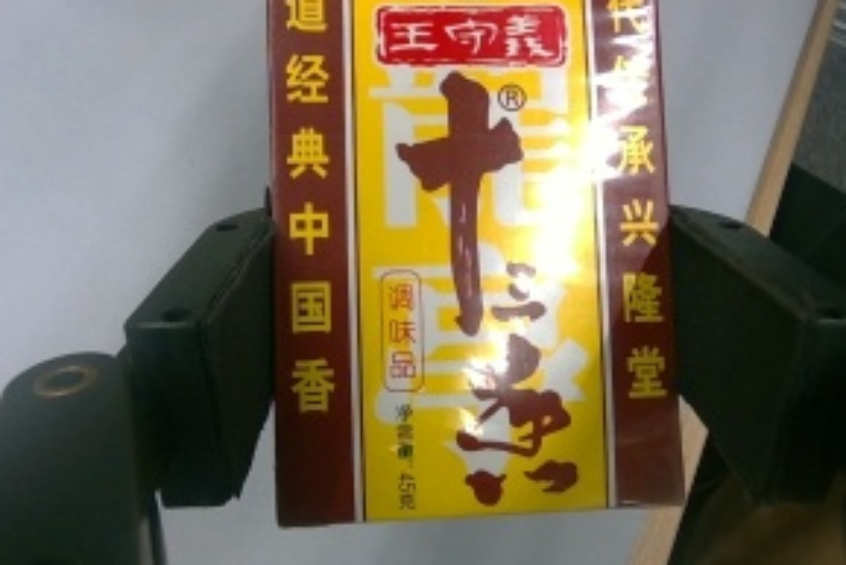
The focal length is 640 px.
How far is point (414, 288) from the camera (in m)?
0.08
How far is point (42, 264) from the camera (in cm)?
17.1
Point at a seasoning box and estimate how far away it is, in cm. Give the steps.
Pixel: (475, 355)
Edges: (278, 229), (665, 224)
Apparent size = sqrt((665 - 278)^2 + (229 - 224)^2) = 387 px
Real size ≈ 5.1 cm
Distance = focal length * real size / apparent size = 640 * 5.1 / 387 = 8.4 cm
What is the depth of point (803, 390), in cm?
6.6
